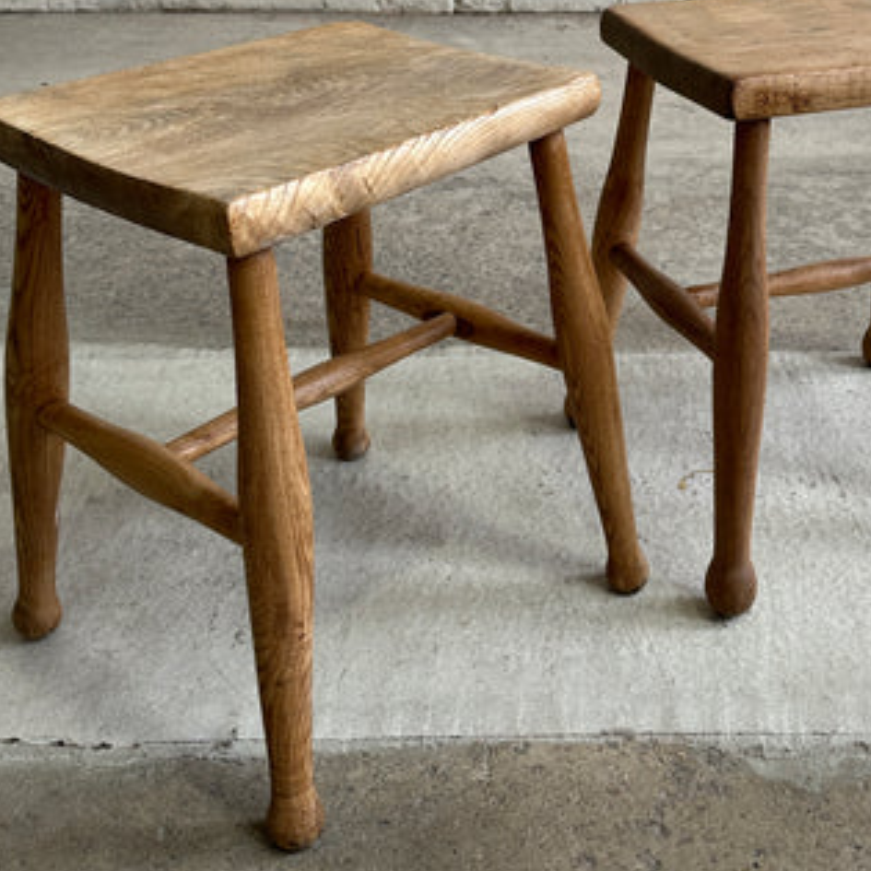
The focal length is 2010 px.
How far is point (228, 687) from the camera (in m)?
1.546
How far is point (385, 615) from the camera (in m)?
1.631
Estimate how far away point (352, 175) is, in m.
1.349
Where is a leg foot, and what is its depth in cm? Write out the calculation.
Position in the image: (275, 546)
Opposite edges: (258, 253), (297, 850)
Size in pixels = √((297 − 258)² + (850 − 253)²) = 598 px
True size ≈ 40.0 cm
Depth = focal length × true size / size in pixels = 2010 × 40.0 / 598 = 134.4 cm
